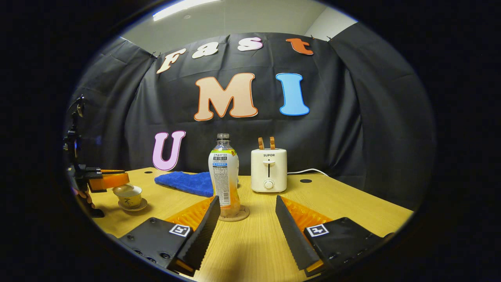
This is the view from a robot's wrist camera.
- Wider than 0.2 m? I mean the white toaster. Format: JSON
- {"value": false}
